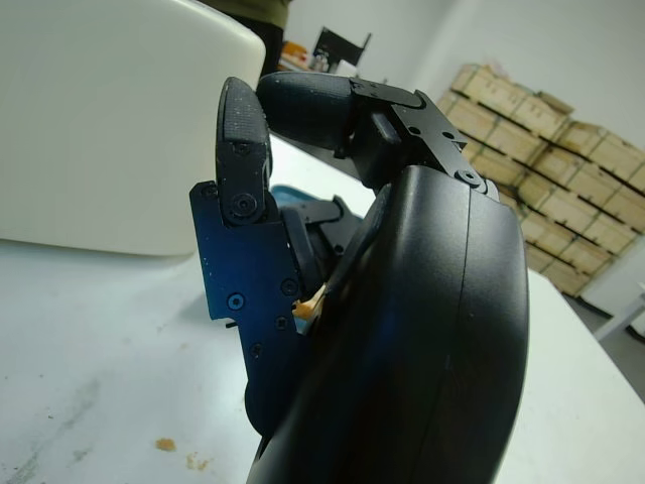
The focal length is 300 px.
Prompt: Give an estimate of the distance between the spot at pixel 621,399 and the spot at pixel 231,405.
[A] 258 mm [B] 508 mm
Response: B

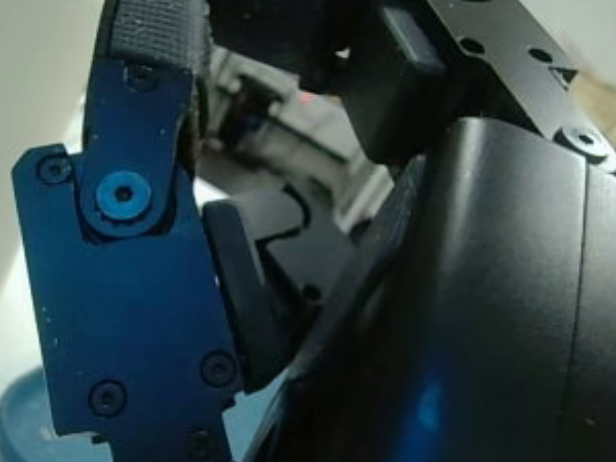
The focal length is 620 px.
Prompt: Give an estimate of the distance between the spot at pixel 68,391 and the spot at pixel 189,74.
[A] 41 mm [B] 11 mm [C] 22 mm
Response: A

